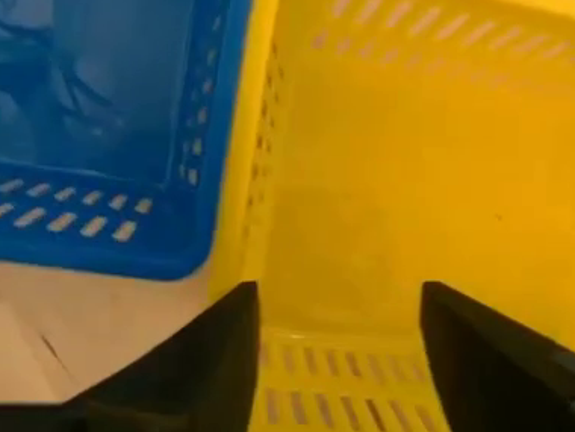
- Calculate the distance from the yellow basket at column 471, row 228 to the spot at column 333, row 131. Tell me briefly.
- roughly 60 millimeters
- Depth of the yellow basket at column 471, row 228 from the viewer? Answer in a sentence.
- Its depth is about 170 millimeters.
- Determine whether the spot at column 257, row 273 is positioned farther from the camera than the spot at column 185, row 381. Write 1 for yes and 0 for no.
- 1
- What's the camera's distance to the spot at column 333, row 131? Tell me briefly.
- Roughly 159 millimeters.
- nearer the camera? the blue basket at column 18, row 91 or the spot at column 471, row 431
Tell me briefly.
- The spot at column 471, row 431.
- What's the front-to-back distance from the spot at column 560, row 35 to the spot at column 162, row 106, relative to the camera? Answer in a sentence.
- That's about 35 millimeters.
